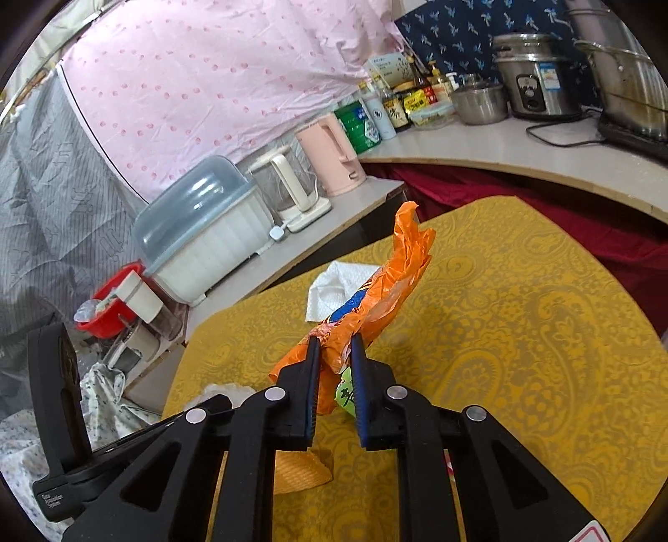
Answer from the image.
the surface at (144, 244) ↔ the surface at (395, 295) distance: 717 mm
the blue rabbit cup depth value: Not in the image
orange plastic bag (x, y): (388, 288)
